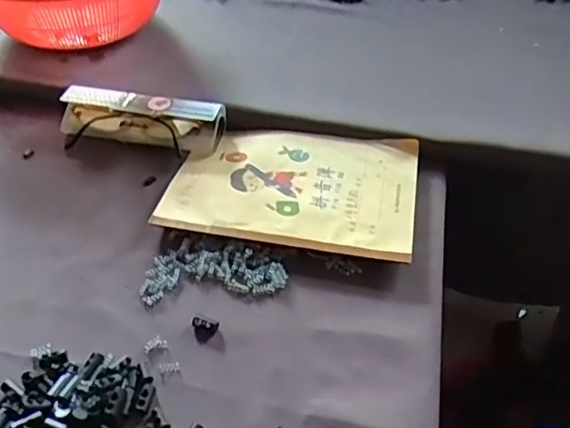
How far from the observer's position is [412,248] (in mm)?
464

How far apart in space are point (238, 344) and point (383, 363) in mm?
102

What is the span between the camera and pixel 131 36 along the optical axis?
0.67 meters

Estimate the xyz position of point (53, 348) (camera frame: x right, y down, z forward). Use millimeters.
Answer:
(-159, 92, 413)

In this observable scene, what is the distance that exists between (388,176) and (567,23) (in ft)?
1.20

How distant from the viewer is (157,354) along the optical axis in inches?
16.35

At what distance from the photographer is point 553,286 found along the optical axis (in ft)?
2.28

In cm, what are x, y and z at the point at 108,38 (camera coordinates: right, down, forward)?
(-19.2, -19.1, 65.4)

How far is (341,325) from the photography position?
43.4cm

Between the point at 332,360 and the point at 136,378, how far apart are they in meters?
0.13

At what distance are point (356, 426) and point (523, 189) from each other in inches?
12.26

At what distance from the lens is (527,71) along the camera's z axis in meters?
0.72

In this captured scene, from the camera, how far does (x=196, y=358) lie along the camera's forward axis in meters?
0.41

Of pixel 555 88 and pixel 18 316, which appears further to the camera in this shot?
pixel 555 88

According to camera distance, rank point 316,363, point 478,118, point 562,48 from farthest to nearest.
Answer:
point 478,118 → point 562,48 → point 316,363

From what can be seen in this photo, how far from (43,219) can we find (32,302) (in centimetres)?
9.0

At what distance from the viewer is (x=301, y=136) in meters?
0.56

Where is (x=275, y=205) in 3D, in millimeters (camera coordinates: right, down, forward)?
(-8, -7, 502)

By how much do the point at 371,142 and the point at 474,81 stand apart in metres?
0.26

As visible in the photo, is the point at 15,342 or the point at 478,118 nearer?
the point at 15,342

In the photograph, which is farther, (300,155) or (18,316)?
(300,155)

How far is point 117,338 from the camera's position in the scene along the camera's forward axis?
42.2cm

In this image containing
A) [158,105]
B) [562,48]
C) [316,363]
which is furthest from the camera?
[562,48]
